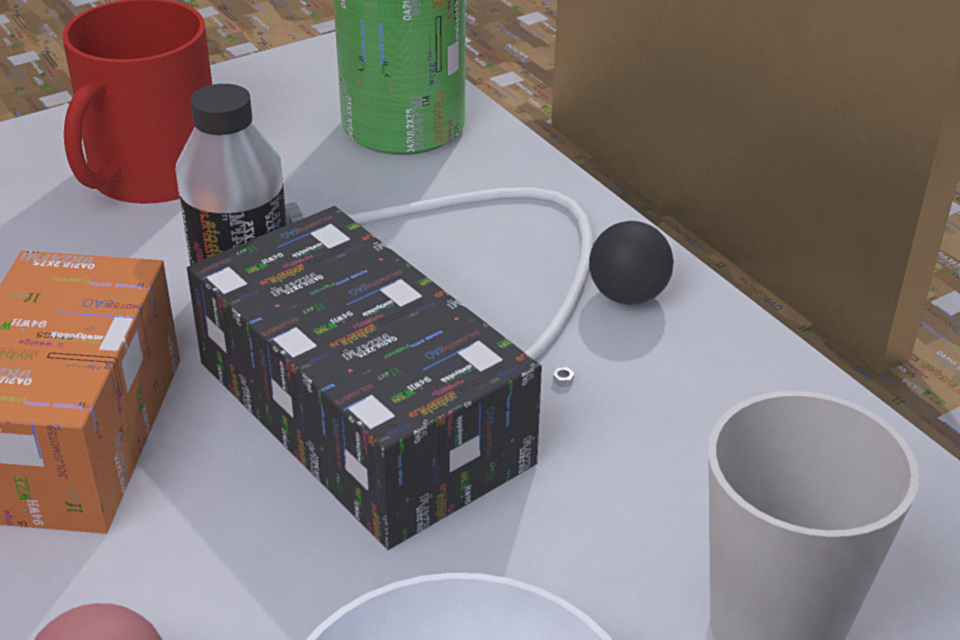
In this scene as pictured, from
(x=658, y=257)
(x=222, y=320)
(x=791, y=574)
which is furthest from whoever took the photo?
(x=658, y=257)

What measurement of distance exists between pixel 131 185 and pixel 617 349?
1.048 feet

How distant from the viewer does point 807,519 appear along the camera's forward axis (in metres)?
0.590

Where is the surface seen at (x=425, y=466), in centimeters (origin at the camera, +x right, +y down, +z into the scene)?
(-2.4, 6.5, 61.1)

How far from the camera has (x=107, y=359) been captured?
0.626 m

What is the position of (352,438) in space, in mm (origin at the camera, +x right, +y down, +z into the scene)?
(-56, 52, 607)

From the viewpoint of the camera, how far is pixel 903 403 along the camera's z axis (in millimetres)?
1737

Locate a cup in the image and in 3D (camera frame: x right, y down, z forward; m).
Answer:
(806, 486), at (0.139, 0.071, 0.582)

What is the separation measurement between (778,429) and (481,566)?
14.9 centimetres

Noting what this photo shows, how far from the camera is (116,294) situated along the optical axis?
0.664 m

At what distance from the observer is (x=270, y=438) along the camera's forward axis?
26.91 inches

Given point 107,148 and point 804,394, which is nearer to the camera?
point 804,394

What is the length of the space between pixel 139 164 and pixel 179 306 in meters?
0.113

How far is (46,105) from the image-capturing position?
230.7cm

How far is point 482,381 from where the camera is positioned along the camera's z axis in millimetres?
620

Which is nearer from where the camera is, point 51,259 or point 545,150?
point 51,259

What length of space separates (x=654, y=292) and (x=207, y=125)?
0.835ft

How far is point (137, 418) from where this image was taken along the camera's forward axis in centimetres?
66.4
